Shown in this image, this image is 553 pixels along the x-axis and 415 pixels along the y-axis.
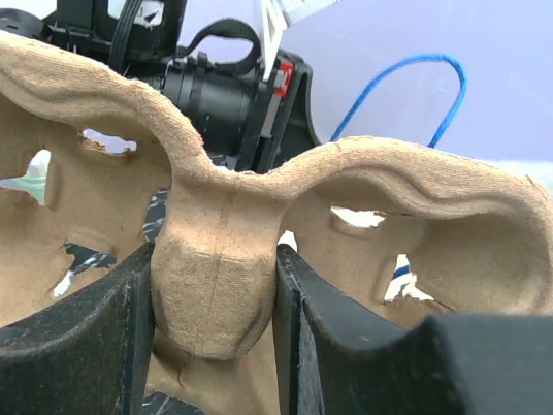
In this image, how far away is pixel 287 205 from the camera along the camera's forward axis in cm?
12.1

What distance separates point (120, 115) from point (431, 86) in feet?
2.32

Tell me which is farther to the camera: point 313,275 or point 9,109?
point 9,109

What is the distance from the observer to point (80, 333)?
0.248 feet

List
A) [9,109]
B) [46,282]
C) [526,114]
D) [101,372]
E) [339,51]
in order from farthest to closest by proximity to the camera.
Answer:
[339,51]
[526,114]
[46,282]
[9,109]
[101,372]

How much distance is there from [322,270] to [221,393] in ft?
0.19

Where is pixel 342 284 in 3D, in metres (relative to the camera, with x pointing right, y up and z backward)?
(0.024, -0.028, -0.168)

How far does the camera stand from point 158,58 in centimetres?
25.9

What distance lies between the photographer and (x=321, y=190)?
5.39 inches

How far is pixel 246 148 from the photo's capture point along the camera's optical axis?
0.29 meters

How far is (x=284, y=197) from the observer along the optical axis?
117mm

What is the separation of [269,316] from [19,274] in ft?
0.31

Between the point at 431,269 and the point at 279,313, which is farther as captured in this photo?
the point at 431,269

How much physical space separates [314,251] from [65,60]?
0.10 meters

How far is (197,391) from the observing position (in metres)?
0.14

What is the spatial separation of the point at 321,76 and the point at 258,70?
669 millimetres

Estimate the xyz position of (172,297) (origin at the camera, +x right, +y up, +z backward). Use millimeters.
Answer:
(-28, -25, -120)

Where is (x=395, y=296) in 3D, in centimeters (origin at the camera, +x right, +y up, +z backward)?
(4.4, -3.3, -17.3)

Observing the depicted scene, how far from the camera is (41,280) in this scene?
15.8 centimetres

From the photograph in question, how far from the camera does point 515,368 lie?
0.111 feet

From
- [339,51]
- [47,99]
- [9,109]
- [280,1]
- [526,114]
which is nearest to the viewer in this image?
[47,99]

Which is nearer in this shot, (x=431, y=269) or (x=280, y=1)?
(x=431, y=269)

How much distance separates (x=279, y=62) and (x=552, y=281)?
191 millimetres
